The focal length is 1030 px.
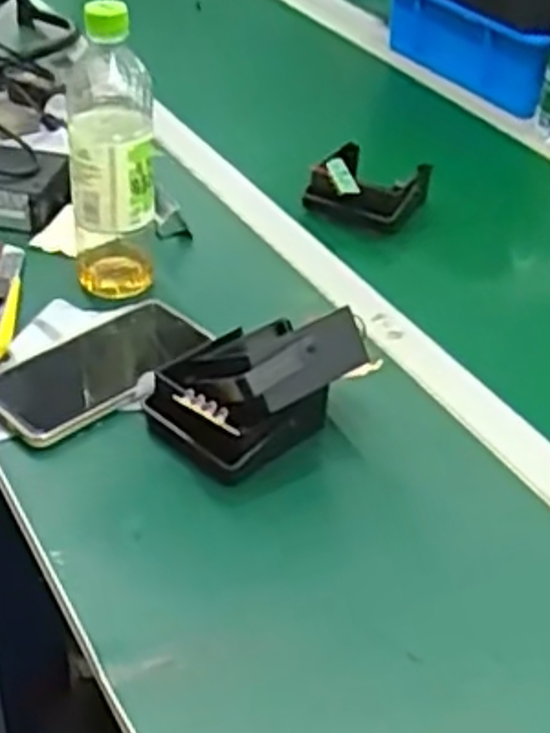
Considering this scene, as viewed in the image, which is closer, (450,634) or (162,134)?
(450,634)

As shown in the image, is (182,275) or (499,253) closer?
(182,275)

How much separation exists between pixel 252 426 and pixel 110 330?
0.682 ft

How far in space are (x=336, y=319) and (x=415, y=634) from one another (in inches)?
7.93

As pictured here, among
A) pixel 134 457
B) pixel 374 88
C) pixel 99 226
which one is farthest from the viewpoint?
pixel 374 88

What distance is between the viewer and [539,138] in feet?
3.610

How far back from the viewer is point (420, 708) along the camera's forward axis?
54.2 cm

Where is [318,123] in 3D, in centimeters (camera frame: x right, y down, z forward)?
(6.0, -34.6, 149.4)

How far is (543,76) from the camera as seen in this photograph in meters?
1.073

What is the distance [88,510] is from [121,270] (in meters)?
0.248

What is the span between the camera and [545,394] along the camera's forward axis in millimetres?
1183

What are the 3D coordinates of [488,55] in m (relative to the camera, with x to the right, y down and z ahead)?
(0.231, -0.337, 1.154)

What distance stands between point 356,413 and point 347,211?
0.915ft

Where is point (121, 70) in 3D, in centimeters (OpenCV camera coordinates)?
(-11.2, -21.6, 75.4)

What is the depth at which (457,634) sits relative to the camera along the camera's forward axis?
0.581 m

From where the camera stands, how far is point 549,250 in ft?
4.037

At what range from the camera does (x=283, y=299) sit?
89.0 centimetres

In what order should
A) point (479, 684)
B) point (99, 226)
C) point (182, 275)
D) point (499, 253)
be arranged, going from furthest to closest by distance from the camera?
point (499, 253) > point (182, 275) > point (99, 226) > point (479, 684)

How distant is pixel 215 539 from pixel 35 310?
0.869 ft

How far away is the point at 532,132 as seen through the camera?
1106 mm

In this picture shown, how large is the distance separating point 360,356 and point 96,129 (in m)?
0.265

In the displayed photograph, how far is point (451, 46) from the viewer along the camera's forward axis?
1.231 metres

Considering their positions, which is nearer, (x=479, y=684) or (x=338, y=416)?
(x=479, y=684)
